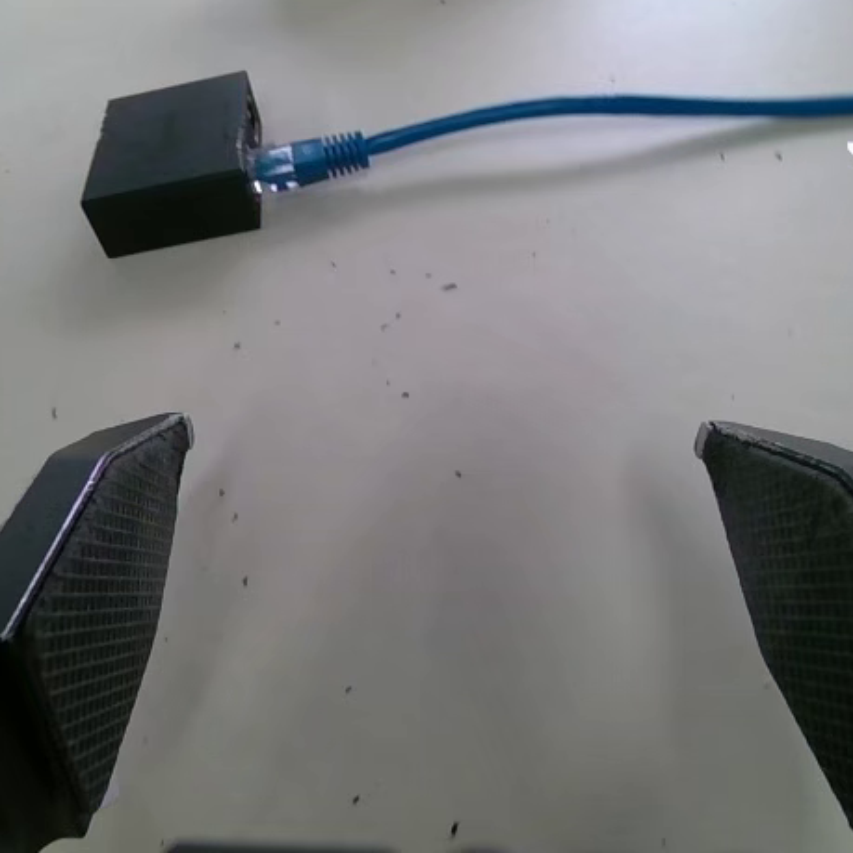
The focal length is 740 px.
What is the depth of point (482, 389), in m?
0.13
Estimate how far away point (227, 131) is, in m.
0.18
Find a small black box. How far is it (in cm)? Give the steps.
Position in the image: (166, 183)
Endpoints: (87, 182), (249, 150)
Apparent size = sqrt((249 - 87)**2 + (182 - 150)**2) = 165 px
Real size ~ 4.0 cm
Depth = focal length * real size / apparent size = 740 * 4.0 / 165 = 17.9 cm
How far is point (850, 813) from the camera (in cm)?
6.9
